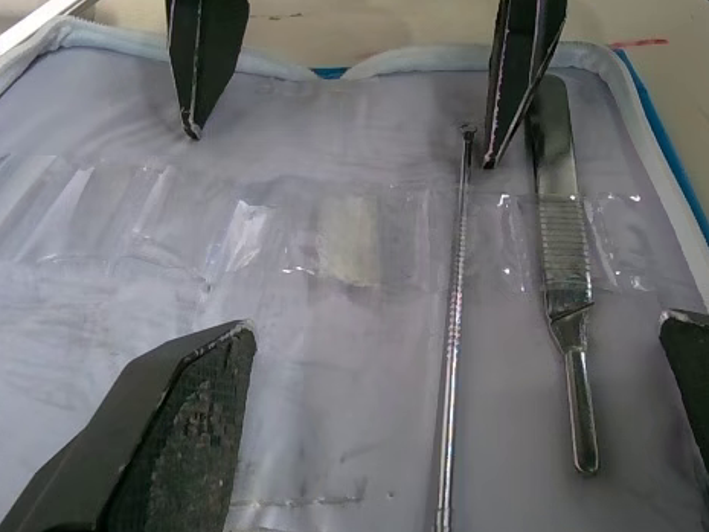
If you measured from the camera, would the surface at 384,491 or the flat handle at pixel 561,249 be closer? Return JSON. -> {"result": "surface at 384,491"}
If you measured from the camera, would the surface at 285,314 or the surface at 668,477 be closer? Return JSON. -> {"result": "surface at 668,477"}
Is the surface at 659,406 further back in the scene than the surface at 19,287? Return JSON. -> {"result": false}
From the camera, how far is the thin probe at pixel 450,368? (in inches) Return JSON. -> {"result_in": 4.1}
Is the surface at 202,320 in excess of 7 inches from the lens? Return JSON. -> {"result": false}
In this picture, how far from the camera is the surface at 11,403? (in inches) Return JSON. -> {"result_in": 4.1}
